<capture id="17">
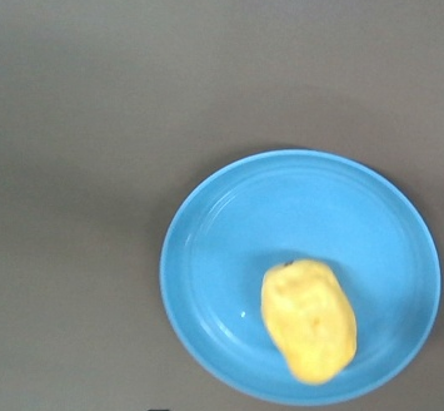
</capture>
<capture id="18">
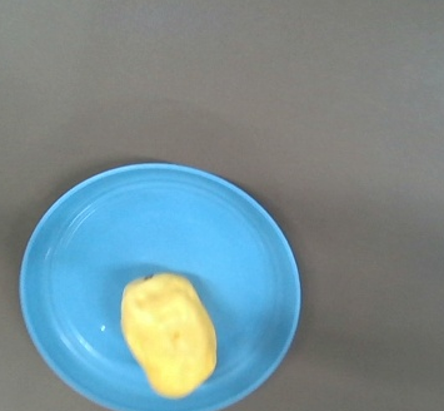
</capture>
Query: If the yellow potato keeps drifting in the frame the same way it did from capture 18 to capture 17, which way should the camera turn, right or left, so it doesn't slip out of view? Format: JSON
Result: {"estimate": "right"}
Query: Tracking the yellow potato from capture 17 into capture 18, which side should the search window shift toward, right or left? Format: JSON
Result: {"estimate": "left"}
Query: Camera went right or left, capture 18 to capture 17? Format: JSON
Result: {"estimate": "left"}
